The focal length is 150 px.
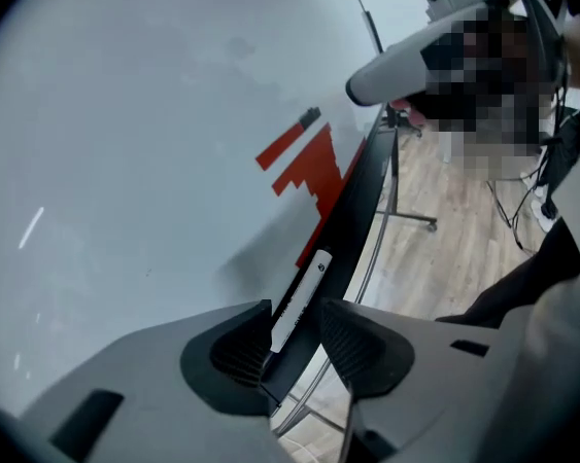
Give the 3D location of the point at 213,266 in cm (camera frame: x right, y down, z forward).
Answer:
(-5.1, 2.4, 9.7)

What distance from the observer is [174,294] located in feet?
0.266

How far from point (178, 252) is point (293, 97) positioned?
0.505ft

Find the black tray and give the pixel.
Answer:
(365, 182)

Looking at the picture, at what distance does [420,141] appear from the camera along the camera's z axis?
1458 millimetres

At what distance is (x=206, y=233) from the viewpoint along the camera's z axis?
3.57 inches

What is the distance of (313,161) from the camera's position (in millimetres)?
147

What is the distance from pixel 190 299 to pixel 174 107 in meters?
0.116

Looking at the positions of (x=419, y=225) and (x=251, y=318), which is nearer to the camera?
(x=251, y=318)

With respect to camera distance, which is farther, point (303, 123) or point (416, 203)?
point (416, 203)

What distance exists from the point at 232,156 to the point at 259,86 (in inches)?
2.45

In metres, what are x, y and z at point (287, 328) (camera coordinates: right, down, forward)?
(-0.002, 0.097, 0.142)

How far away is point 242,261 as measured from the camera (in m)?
0.113

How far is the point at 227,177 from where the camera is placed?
93mm

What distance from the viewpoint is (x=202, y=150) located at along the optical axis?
7.7cm

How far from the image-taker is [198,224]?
0.086 meters

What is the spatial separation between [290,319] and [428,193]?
1.643m

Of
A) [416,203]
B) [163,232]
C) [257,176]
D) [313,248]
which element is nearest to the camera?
[163,232]

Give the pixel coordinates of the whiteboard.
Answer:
(143,145)
